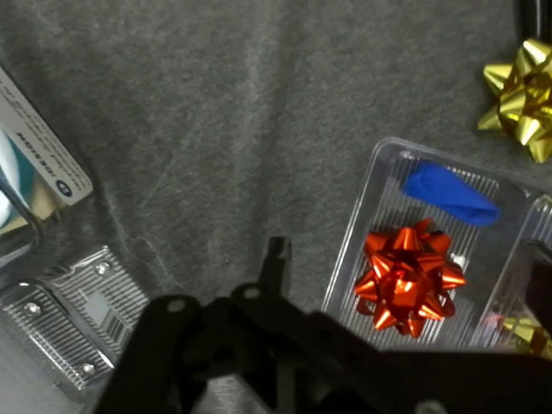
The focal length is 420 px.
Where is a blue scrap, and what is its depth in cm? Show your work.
Location: (449, 193)
Opposite edges: (410, 174), (499, 215)
Span in the image = sqrt((499 - 410)**2 + (215 - 174)**2) = 98 px
Real span ~ 5.9 cm
Depth = focal length * real span / span in the image = 420 * 5.9 / 98 = 25.3 cm
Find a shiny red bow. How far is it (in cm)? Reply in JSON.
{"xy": [408, 282], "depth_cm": 23.4}
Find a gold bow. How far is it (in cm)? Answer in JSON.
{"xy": [551, 95], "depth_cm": 22.1}
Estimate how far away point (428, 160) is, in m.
0.24
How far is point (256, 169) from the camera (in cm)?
24.5
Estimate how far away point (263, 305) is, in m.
0.11
